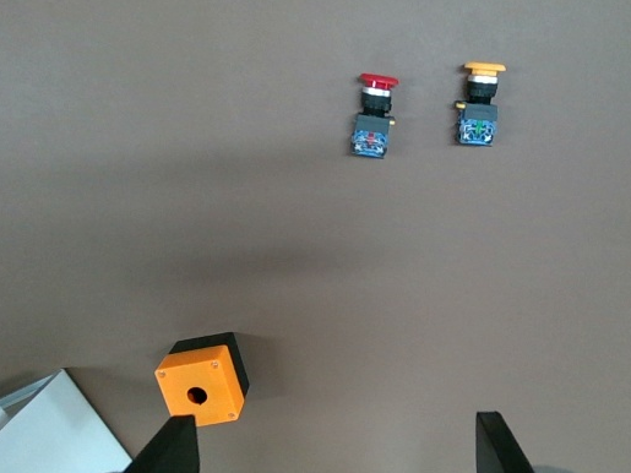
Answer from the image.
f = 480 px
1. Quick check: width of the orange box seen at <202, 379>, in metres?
0.092 metres.
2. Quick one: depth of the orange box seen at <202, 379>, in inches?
19.7 inches.
